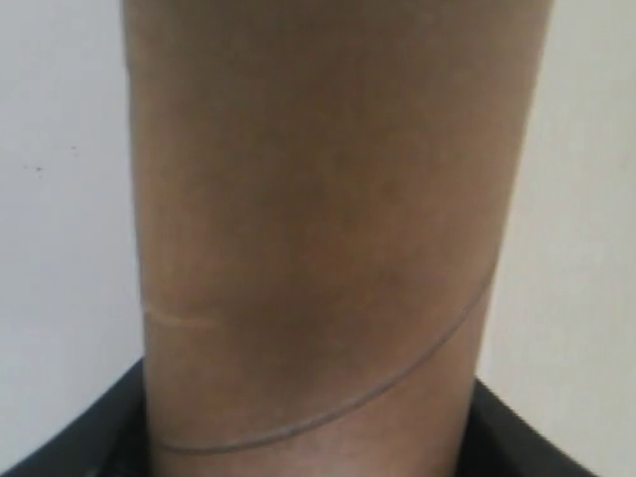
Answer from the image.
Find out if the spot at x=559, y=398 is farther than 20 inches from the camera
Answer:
No.
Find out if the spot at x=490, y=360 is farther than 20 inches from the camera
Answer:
No.
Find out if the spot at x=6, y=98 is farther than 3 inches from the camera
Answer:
Yes.
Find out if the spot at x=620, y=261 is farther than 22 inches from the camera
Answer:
No.
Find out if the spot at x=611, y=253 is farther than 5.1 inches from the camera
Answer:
Yes.
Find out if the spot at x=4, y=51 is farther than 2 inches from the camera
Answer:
Yes.
